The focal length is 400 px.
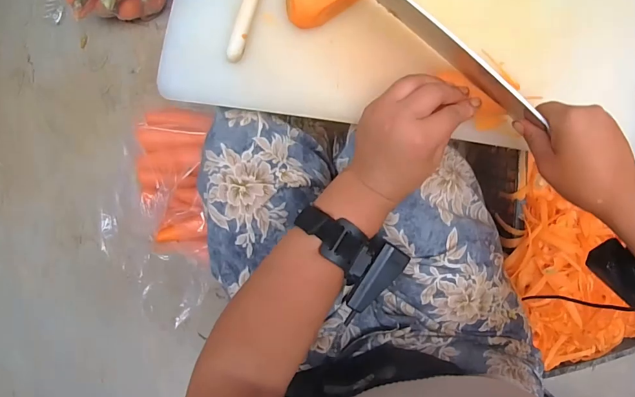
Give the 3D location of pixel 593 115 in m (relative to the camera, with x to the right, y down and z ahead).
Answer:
(0.205, -0.062, 0.242)

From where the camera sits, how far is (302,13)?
1.055 ft

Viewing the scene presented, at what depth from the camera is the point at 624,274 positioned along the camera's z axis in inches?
9.56

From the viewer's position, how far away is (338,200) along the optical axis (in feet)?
1.086

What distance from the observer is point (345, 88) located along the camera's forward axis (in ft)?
1.164

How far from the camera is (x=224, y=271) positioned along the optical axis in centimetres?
41.1

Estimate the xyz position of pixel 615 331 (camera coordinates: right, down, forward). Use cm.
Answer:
(51.7, 26.2, 54.3)

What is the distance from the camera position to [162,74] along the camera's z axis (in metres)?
0.364

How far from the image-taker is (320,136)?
0.525 m

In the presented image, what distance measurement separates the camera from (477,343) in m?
0.398

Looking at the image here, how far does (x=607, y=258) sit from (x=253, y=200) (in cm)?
32.0

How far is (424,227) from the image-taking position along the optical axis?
1.249 ft

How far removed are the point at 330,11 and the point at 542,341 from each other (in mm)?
594

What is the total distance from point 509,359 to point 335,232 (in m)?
0.270

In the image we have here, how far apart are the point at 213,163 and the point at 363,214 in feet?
0.522

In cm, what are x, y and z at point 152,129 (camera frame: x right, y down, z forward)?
(-29.0, -10.7, 63.2)
